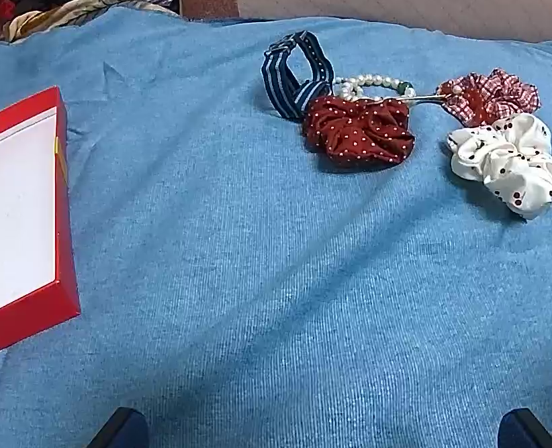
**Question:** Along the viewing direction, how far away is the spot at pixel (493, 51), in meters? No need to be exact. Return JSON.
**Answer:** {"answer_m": 0.44}

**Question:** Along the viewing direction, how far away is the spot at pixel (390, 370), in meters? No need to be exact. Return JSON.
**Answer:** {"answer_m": 0.16}

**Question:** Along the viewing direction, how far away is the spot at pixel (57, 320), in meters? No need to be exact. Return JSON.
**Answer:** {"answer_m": 0.20}

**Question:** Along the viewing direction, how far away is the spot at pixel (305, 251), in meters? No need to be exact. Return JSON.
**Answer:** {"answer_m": 0.22}

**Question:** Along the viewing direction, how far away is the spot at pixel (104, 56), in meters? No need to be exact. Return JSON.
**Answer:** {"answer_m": 0.46}

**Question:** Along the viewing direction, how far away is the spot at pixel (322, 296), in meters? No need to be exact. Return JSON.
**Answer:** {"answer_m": 0.19}

